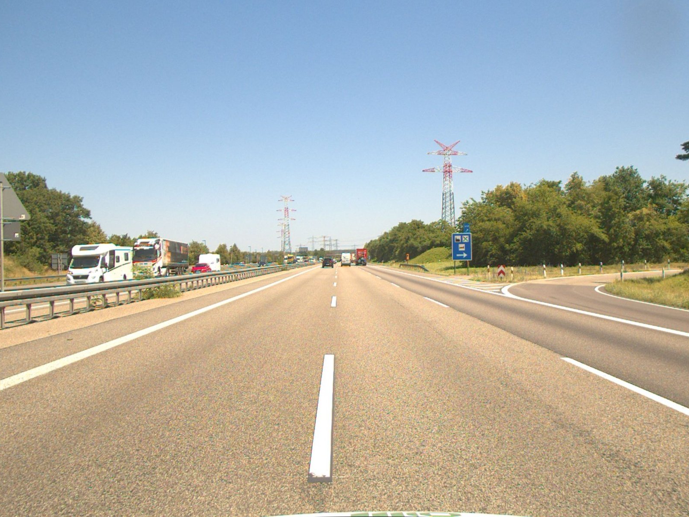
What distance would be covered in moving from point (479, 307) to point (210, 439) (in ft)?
55.3

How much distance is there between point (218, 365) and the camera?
391 inches

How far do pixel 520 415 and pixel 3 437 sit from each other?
474cm

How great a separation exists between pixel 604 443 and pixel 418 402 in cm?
215

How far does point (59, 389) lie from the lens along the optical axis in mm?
8204

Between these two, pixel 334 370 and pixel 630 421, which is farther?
pixel 334 370

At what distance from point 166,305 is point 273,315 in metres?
5.22

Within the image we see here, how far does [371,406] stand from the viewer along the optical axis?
722 centimetres

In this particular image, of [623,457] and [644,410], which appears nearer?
[623,457]

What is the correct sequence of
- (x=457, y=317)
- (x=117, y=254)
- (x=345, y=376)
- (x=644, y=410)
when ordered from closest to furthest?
(x=644, y=410) < (x=345, y=376) < (x=457, y=317) < (x=117, y=254)

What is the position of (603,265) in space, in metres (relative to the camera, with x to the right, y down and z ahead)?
(25.16, 0.65, 66.86)

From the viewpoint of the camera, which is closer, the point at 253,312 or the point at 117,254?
the point at 253,312

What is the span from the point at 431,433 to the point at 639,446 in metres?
1.73

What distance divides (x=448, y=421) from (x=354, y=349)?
5.38 m

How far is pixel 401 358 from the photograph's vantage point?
10635 mm

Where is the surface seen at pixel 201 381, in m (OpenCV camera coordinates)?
(-1.77, 1.45, 8.67)

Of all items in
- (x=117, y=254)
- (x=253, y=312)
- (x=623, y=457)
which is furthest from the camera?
(x=117, y=254)

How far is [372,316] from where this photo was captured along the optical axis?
60.7 ft

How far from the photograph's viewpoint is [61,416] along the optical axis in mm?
6759

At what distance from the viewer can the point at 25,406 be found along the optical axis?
719 centimetres

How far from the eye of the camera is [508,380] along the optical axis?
8909 mm

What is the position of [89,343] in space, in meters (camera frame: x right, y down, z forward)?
(-4.46, 1.41, 12.34)

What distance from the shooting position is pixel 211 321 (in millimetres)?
16602
